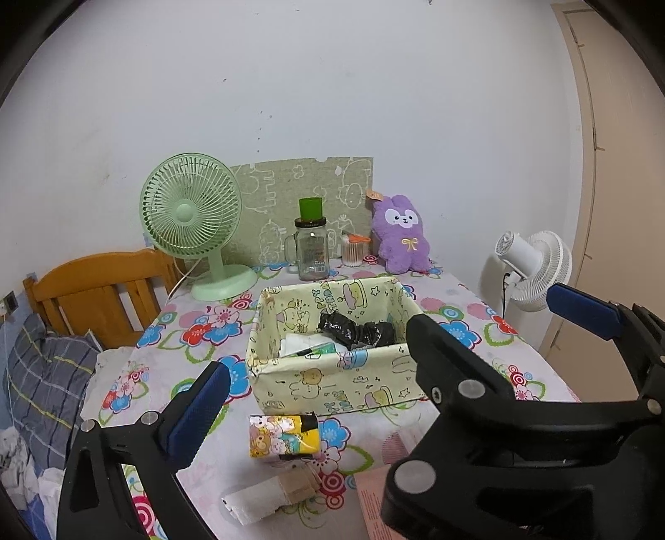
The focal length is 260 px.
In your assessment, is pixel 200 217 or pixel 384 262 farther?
pixel 384 262

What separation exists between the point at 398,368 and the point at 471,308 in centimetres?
30.1

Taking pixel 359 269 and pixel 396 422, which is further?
pixel 359 269

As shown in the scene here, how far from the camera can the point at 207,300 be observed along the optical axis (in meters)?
0.532

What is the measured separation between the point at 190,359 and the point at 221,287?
0.738ft

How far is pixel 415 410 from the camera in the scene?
26.1 cm

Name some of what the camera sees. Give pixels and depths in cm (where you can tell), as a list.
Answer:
- cloth box (332,378): 23.2 cm
- white roll (257,502): 15.1 cm
- glass jar (312,251)
- little yellow cartoon pack (284,435): 21.4 cm
- purple bunny (401,234): 61.3 cm
- black crinkly bag (357,330): 34.1 cm

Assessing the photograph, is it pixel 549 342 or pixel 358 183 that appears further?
pixel 549 342

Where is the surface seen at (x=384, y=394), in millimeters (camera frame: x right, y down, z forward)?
(57, 136, 255)

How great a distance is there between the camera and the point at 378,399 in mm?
257

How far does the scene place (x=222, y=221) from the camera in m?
0.455

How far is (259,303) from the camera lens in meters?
0.318

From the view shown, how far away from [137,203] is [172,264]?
224 millimetres

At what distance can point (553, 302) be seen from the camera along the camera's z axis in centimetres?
11.3

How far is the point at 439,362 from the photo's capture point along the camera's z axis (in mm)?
72

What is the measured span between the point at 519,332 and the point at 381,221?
3.375 feet

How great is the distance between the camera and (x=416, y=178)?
2.263 ft

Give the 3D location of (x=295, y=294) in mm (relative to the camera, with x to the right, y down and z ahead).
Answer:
(-51, 34, 357)
